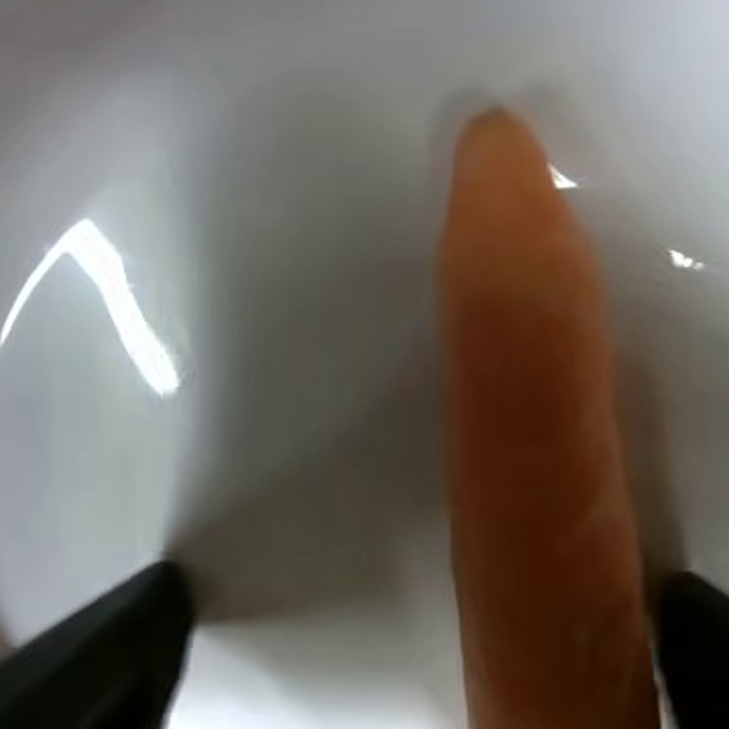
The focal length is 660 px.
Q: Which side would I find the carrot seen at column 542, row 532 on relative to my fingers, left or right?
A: Right, that's it.
